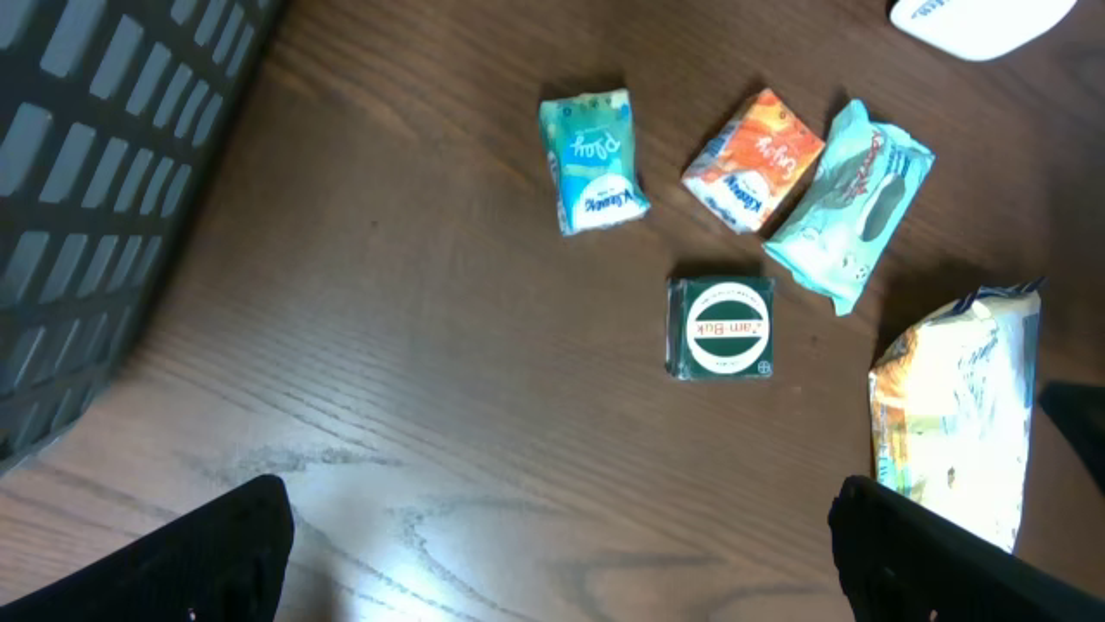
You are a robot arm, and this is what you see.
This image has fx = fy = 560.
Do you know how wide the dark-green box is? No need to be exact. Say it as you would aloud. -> Sixty-five millimetres
